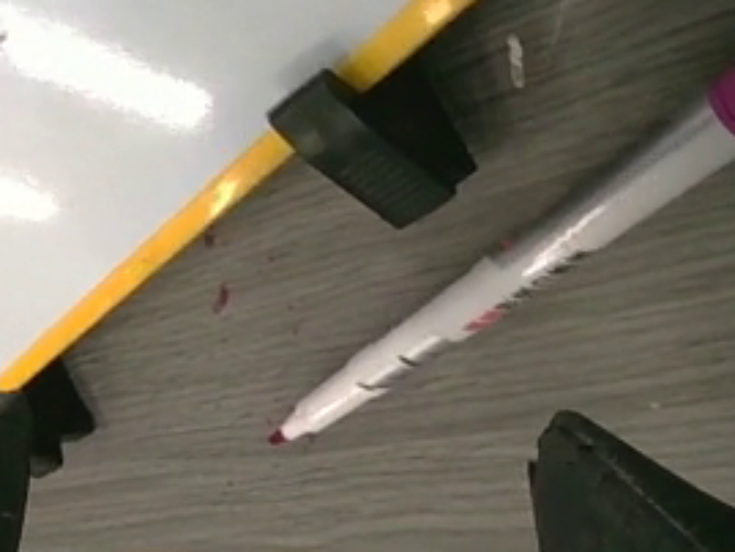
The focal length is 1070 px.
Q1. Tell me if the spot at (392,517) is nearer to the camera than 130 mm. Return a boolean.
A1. false

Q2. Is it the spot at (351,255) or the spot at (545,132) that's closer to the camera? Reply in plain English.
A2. Depth-wise, of the spot at (351,255) and the spot at (545,132), the nearer is the spot at (545,132).

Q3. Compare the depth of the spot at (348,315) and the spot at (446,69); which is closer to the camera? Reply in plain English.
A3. Between the spot at (348,315) and the spot at (446,69), the lens is nearest to the spot at (446,69).

